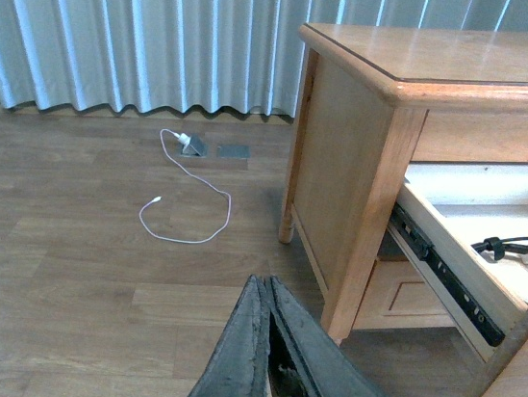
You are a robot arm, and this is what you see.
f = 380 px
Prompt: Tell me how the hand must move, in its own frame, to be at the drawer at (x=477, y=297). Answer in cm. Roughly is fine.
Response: Right by 23 cm / down by 17 cm / forward by 19 cm.

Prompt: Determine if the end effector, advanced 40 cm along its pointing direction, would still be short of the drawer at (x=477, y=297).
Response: No.

